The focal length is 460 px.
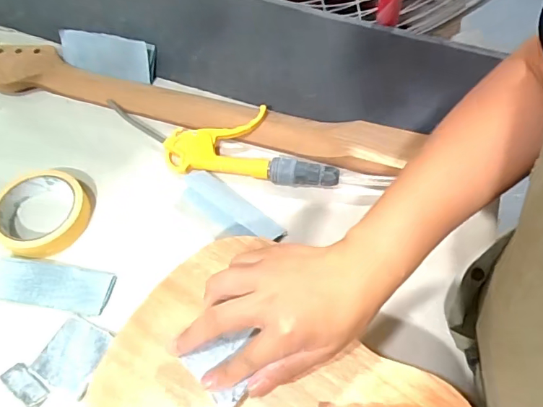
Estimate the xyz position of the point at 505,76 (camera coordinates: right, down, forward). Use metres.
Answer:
(0.164, -0.090, 0.321)

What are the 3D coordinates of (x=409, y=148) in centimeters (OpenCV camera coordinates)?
(15.0, -6.0, 49.9)

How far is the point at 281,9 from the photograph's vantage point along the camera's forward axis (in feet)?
1.611

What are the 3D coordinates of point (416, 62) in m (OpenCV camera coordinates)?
(0.150, -0.146, 0.472)

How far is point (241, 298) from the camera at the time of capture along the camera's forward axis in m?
0.305

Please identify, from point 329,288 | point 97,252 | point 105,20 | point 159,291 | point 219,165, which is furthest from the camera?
point 105,20

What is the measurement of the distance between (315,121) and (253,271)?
0.910ft

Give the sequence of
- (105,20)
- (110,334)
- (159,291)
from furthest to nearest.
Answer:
1. (105,20)
2. (110,334)
3. (159,291)

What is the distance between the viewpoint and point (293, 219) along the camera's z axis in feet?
1.586

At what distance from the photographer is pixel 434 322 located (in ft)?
1.376

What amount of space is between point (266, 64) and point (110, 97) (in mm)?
202

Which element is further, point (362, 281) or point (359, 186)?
point (359, 186)

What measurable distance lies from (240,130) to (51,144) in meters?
0.222

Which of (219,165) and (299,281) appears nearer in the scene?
(299,281)

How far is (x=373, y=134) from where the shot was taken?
51.4cm

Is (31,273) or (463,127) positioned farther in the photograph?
(31,273)

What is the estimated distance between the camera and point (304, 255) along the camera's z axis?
1.044 feet

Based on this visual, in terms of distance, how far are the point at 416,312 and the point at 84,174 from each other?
384 mm

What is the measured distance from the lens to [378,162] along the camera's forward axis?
0.497 metres

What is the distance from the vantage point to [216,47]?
54.3 centimetres

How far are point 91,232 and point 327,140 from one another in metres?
0.274

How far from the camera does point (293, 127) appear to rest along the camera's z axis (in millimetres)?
531

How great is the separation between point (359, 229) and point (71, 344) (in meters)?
0.274
